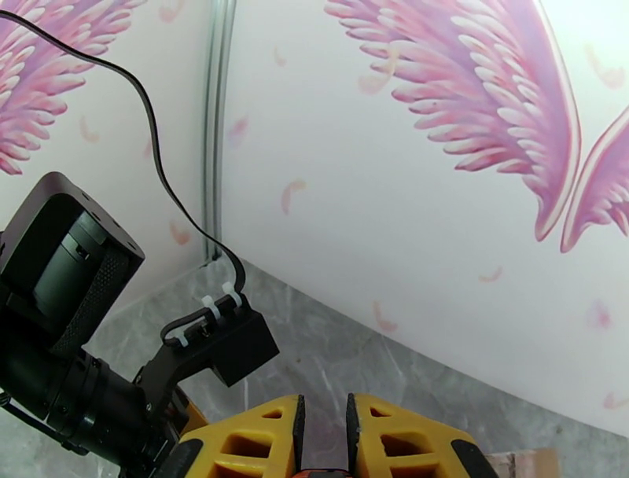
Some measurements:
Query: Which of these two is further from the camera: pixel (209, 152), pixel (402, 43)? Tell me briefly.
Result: Probably pixel (209, 152).
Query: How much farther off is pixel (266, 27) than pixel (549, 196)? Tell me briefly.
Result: by 5.0 inches
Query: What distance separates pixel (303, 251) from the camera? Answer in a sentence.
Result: It's 23.5 inches away.
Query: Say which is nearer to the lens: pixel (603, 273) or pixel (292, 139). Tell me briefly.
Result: Looks like pixel (603, 273).
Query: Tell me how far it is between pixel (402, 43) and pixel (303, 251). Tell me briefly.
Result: Somewhere around 15.2 inches.
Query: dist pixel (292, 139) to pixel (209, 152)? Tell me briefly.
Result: Roughly 7.4 inches.
